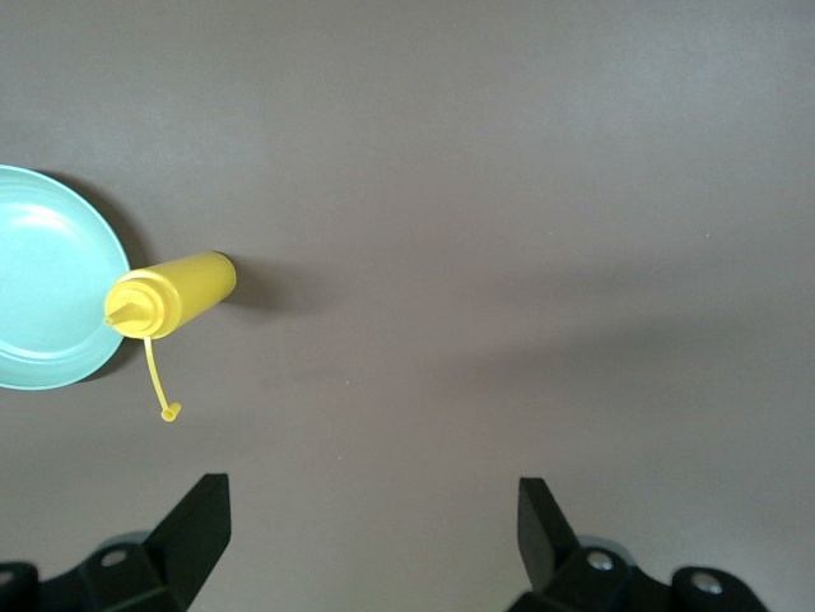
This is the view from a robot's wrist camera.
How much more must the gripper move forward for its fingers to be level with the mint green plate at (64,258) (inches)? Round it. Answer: roughly 12in
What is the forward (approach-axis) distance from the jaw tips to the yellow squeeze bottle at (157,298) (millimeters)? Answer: roughly 156mm
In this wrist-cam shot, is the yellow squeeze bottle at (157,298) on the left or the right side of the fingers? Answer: left
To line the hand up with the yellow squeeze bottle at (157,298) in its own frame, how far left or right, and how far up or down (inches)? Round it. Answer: 6in left and 2in up
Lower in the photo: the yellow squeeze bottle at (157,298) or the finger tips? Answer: the finger tips
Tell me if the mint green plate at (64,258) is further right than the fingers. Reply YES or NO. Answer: NO
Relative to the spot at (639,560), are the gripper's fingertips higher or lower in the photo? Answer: higher
